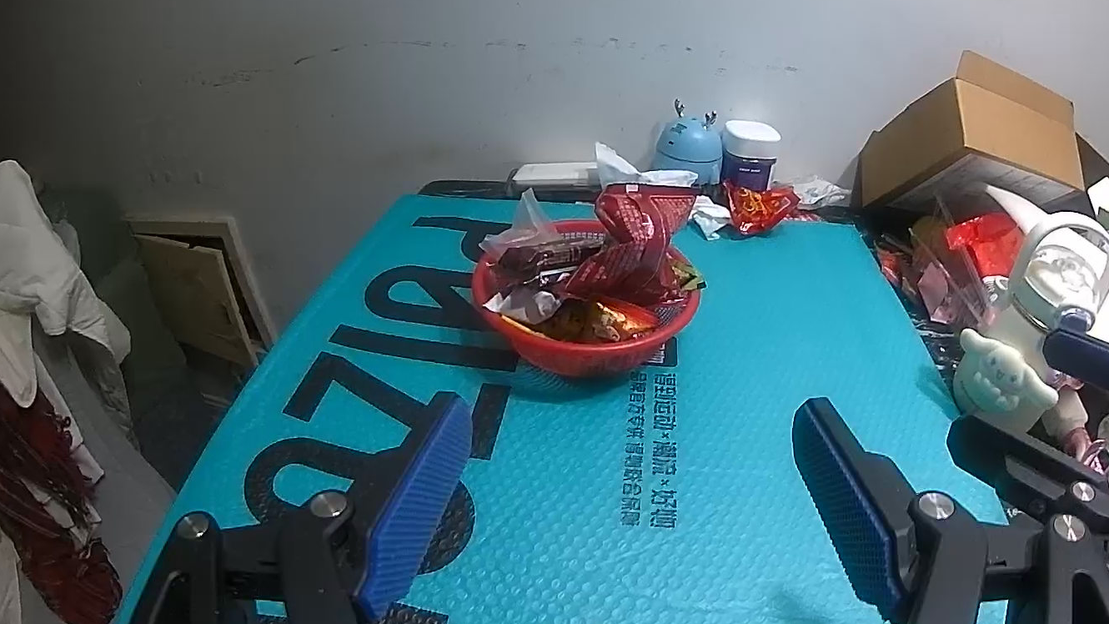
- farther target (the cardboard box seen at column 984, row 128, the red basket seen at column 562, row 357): The cardboard box
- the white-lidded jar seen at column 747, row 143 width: 6.9 centimetres
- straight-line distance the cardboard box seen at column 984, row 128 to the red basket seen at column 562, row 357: 49.3 centimetres
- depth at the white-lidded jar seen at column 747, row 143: 61.1 centimetres
